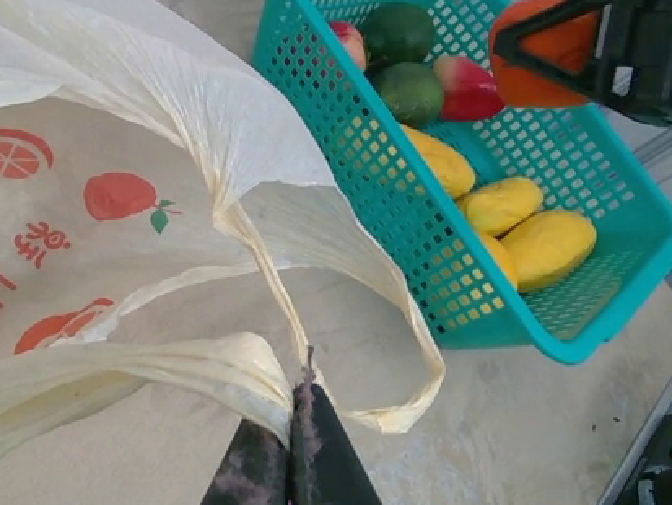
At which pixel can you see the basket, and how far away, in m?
(366, 168), 0.438 m

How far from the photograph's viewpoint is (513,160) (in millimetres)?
607

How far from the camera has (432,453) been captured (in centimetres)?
43.7

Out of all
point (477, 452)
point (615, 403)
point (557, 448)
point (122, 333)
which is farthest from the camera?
point (615, 403)

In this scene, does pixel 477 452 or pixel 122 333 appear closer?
pixel 122 333

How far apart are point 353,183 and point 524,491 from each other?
0.245 m

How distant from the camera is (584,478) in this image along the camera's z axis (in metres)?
0.507

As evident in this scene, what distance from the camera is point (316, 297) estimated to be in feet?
1.446

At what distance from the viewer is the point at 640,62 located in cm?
32.3

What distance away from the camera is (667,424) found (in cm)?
58.3

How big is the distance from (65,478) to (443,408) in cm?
25.6

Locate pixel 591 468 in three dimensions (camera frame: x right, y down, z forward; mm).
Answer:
(193, 163, 516)

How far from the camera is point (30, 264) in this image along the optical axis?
1.098 ft

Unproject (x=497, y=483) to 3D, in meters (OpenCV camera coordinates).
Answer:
(0.108, 0.156, 0.457)

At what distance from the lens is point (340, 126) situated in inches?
17.32

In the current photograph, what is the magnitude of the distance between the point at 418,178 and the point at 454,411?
175mm

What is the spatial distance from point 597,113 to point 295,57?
11.13 inches

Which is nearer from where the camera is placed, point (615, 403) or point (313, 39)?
point (313, 39)
